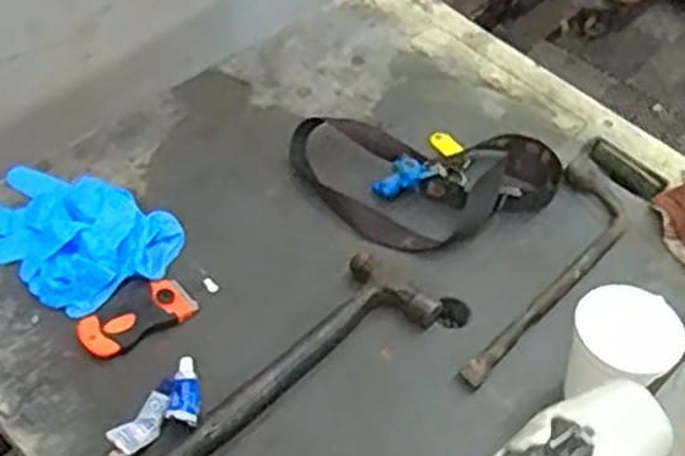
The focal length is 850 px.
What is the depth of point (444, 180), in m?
0.796
